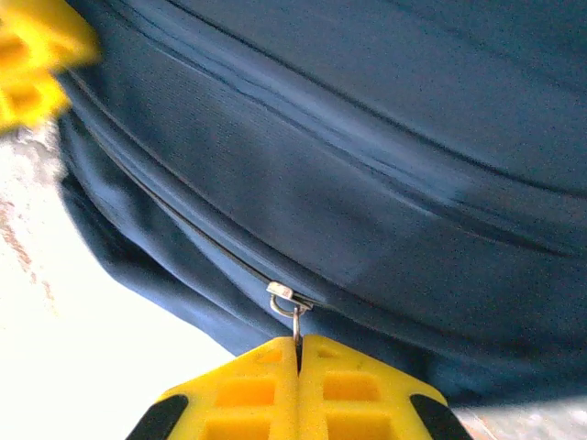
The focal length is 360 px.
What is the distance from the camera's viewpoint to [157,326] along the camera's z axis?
222 mm

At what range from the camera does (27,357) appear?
0.807ft

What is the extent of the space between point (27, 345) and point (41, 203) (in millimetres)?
100

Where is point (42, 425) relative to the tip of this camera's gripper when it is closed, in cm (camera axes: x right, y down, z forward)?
(-16.8, 10.0, 14.1)

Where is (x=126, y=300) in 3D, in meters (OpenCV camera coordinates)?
(-0.110, 0.052, 0.232)

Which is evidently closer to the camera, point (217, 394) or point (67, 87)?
point (217, 394)

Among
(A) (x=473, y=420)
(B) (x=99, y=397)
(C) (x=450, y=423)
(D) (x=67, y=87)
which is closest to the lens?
(C) (x=450, y=423)

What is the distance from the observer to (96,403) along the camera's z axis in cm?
22.6

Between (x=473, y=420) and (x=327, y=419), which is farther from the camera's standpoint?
(x=473, y=420)

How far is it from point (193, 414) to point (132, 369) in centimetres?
19.5

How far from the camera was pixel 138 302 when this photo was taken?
229 mm

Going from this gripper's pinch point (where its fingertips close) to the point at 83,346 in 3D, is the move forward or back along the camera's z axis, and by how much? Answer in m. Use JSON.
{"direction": "forward", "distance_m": 0.142}

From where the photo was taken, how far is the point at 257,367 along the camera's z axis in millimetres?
75

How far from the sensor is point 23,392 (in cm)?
24.2

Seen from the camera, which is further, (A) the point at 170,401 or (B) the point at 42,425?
(B) the point at 42,425

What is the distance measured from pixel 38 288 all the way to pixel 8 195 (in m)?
0.080

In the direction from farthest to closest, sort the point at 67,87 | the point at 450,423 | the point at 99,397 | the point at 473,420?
the point at 99,397 → the point at 473,420 → the point at 67,87 → the point at 450,423

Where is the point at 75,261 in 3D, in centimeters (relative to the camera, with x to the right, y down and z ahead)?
(-15.3, 2.9, 24.7)

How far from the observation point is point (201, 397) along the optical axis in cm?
6.3

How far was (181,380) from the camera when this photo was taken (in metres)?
0.213

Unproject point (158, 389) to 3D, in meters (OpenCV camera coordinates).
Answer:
(-0.083, 0.103, 0.216)

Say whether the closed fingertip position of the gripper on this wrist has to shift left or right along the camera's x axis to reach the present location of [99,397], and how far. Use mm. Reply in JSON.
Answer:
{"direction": "left", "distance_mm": 126}

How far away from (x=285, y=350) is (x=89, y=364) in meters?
0.210

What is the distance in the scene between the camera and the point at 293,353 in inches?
3.21

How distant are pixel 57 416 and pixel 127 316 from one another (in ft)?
0.268

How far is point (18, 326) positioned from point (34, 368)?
3.3 centimetres

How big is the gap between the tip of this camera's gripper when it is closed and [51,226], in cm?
24.3
